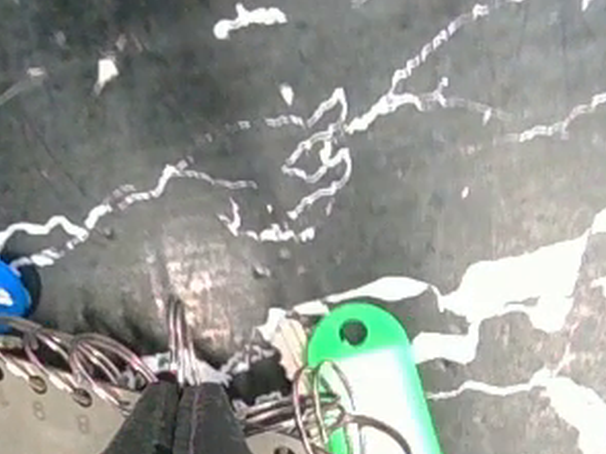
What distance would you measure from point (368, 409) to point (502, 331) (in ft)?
0.11

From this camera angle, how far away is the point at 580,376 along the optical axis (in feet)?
0.62

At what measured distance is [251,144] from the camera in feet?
0.66

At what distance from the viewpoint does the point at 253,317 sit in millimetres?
200

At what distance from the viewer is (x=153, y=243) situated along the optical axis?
20.4 centimetres

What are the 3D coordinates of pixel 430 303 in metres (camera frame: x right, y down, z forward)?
(0.027, 0.017, 0.195)

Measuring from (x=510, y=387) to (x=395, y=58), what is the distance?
0.07 m

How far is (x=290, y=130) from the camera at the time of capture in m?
0.20

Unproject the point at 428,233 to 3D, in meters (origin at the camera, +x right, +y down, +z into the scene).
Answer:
(0.027, 0.002, 0.196)

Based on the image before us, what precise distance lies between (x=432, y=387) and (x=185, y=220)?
2.61 inches

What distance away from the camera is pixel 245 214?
0.20 metres

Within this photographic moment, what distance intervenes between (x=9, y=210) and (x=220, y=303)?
0.184ft

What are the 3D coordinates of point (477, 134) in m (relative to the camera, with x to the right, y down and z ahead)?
(0.037, -0.019, 0.196)

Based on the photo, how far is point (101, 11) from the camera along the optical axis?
209mm

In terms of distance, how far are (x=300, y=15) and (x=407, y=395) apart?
0.09m

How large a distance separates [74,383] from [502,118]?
0.11 meters

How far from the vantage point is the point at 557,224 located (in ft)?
0.63

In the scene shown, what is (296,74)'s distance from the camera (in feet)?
0.66
